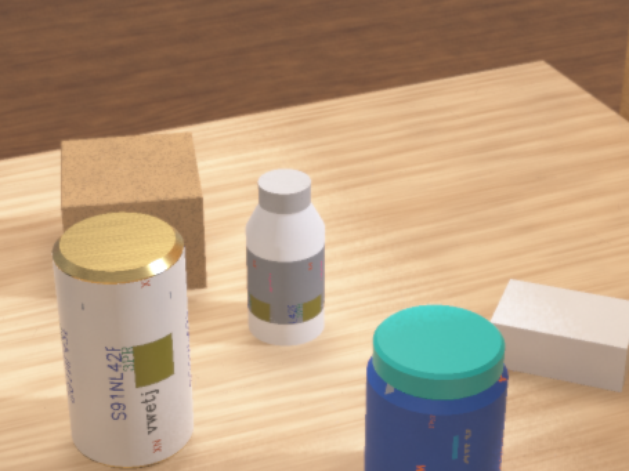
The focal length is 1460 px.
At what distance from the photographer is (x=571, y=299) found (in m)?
0.845

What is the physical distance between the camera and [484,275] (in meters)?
0.923

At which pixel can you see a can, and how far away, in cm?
(125,339), 71.0 cm

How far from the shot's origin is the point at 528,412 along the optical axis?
0.801m

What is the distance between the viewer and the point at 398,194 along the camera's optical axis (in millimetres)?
1016

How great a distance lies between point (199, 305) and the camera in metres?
0.892

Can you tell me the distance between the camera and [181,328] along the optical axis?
0.733m

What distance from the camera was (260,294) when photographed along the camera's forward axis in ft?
2.766

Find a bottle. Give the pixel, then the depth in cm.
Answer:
[285,261], 82.6 cm

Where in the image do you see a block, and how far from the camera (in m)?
[567,333], 0.814 m

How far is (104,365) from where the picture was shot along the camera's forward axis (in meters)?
0.719

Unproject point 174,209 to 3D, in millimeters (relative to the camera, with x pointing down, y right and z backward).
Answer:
(-16, -84, -878)

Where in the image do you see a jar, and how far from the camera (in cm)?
(434, 416), 67.7 cm

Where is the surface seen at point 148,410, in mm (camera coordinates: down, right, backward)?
(89, -84, -736)
